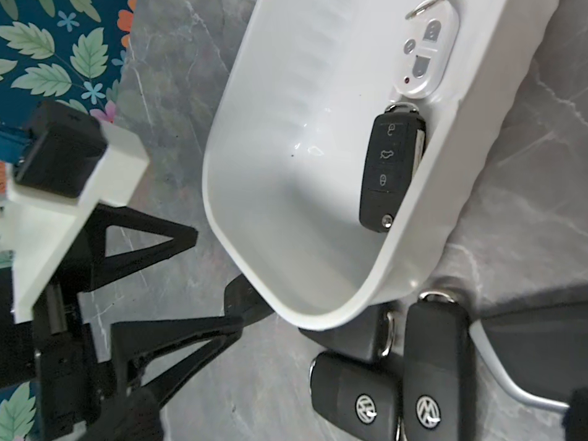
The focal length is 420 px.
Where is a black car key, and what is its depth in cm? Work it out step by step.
Position in the image: (353, 392)
Opposite edges: (345, 430), (368, 367)
Apparent size = sqrt((368 - 345)**2 + (430 - 367)**2) = 67 px
Real size ~ 3.3 cm
Distance = focal length * real size / apparent size = 420 * 3.3 / 67 = 20.7 cm
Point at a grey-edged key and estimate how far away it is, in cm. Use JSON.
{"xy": [362, 341], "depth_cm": 22.2}
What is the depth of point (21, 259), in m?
0.19
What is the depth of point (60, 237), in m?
0.18
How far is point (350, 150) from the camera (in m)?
0.27
